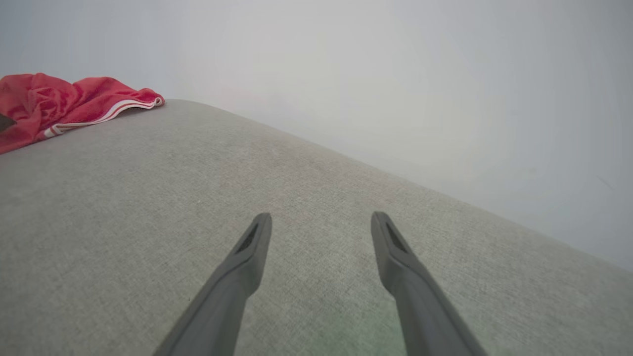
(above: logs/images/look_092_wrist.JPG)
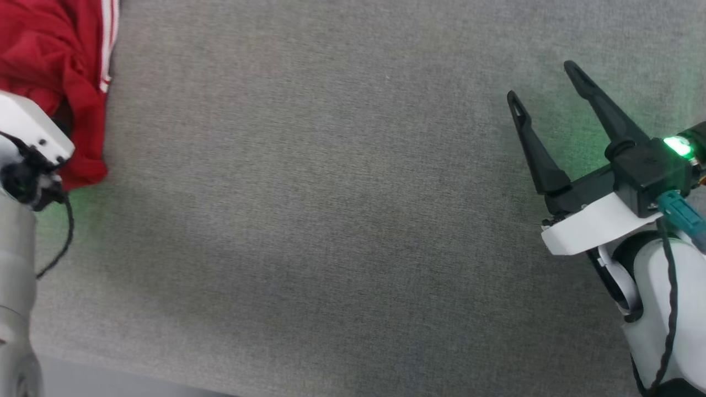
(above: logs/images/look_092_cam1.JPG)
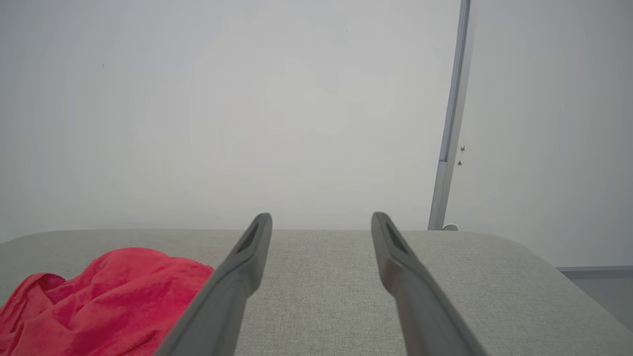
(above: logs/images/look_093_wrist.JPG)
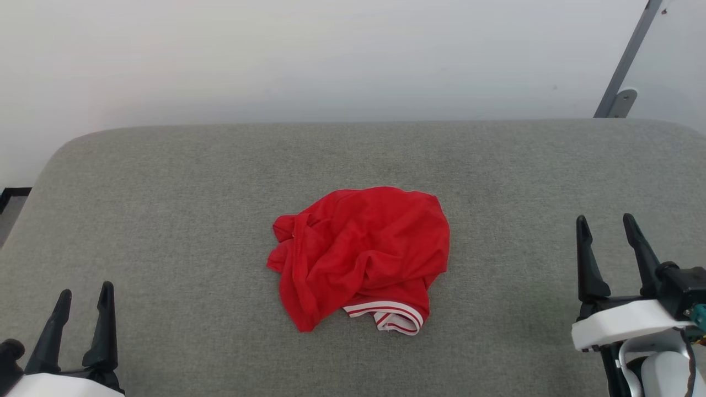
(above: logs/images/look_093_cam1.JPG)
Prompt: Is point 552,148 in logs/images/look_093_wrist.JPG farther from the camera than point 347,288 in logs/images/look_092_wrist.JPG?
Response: Yes

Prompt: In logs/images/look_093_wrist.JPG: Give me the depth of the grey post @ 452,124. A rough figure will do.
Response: 0.61 m

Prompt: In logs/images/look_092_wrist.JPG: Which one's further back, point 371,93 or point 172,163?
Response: Point 371,93

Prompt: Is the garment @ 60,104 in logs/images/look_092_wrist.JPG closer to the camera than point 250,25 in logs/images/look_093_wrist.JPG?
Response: Yes

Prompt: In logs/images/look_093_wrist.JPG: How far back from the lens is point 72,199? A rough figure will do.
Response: 0.66 m

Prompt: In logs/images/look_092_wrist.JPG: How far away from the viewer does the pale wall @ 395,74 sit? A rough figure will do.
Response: 0.37 m

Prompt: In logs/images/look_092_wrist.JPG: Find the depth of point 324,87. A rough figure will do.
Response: 0.45 m

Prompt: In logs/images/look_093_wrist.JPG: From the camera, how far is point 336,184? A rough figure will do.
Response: 0.61 m

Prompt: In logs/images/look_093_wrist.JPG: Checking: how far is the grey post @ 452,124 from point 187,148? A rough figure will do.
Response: 0.66 m

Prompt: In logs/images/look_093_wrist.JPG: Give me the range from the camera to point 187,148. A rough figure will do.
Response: 0.60 m

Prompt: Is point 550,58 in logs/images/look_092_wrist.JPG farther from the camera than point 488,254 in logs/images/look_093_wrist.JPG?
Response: No

